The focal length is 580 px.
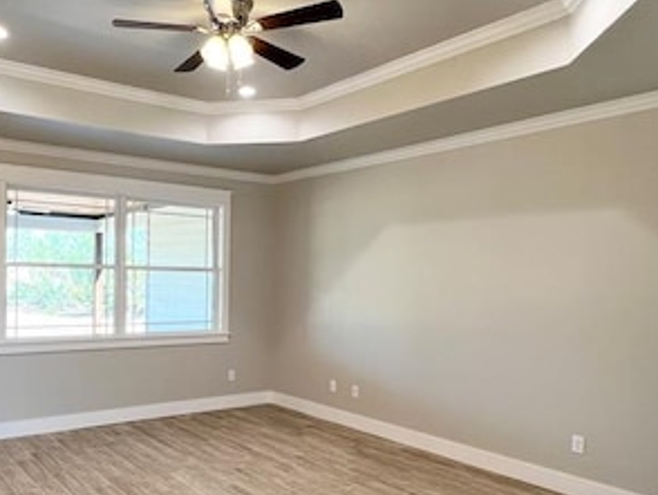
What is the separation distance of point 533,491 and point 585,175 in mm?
2269

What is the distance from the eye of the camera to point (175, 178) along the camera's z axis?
6.05m

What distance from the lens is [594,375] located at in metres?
4.36

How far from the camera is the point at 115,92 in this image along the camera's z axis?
4.59 meters

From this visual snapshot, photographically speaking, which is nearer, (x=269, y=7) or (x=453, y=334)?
(x=269, y=7)

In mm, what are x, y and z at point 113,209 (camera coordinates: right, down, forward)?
(-2215, -383, 5560)

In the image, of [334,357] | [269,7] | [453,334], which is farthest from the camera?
[334,357]

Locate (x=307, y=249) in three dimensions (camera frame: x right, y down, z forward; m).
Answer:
(-0.30, 0.04, 6.51)

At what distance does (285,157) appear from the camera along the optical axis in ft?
19.6

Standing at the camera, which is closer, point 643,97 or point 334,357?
point 643,97

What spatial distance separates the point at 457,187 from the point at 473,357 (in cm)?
143

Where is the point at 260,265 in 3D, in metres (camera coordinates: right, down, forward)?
(-0.87, 0.23, 6.80)

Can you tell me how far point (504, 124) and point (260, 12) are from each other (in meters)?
2.27

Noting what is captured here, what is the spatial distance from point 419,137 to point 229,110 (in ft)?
5.52

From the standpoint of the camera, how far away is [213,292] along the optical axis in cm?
643

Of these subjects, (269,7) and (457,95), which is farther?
(457,95)

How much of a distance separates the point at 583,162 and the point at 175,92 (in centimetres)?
314

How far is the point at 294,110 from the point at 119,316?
8.67 feet

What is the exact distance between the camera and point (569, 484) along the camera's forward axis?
4356 mm

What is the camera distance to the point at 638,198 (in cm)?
426

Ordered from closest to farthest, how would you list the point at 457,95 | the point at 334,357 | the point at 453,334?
1. the point at 457,95
2. the point at 453,334
3. the point at 334,357

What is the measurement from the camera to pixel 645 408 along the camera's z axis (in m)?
4.13

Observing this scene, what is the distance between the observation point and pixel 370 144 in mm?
5431
